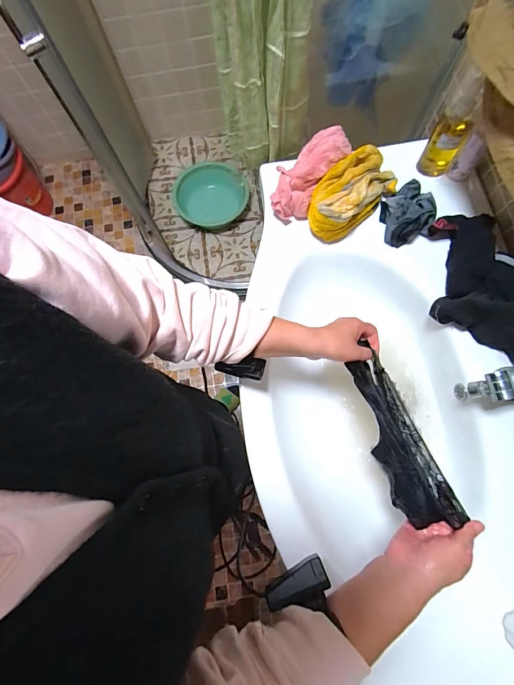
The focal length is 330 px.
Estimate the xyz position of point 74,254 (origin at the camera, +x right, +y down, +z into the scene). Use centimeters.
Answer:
(-14.3, -6.9, 25.6)

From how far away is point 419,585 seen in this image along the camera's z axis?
34.2 cm

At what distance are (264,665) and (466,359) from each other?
1.754 ft

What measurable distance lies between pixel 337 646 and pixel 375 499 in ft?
1.029

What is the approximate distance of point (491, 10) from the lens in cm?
38.6

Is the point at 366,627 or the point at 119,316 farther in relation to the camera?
the point at 366,627

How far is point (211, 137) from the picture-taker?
1.913 m

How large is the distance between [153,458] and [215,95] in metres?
2.010

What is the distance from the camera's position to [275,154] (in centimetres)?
67.6

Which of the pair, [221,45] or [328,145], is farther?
[328,145]

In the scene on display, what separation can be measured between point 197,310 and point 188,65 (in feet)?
5.893

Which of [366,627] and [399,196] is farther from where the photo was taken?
[399,196]

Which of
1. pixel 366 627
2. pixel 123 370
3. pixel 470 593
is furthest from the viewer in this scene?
pixel 470 593

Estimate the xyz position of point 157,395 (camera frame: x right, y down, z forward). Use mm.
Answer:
(-90, 48, 295)

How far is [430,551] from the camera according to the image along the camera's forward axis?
14.22 inches

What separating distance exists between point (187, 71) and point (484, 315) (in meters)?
1.824

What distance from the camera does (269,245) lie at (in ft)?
2.021

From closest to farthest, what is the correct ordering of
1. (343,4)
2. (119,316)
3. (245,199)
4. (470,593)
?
(119,316), (470,593), (343,4), (245,199)

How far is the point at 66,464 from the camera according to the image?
0.194m

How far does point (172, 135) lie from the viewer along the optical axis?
1.950 m

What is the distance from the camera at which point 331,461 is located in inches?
23.78

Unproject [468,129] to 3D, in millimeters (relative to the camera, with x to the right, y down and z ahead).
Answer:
(372, -374, 574)

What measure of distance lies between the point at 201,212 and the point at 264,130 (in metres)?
1.156
